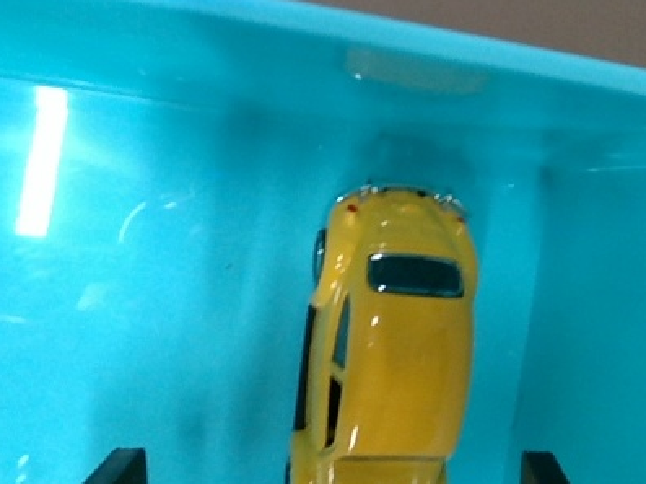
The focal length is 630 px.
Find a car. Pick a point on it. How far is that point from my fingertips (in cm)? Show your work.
Where the fingertips would meet: at (336, 464), depth ≈ 16.4 cm
Car: at (383, 391), depth ≈ 15.0 cm
Ahead = object depth - fingertip depth = 15.0 - 16.4 = -1.4 cm
Right of the fingertips ≈ 1.2 cm
Down from the fingertips ≈ -2.3 cm
Total distance = √(ahead² + right² + down²) = √((-1.4)² + 1.2² + (-2.3)²) = 2.9 cm
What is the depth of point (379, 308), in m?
0.148
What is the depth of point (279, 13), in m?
0.086
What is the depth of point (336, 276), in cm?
15.6
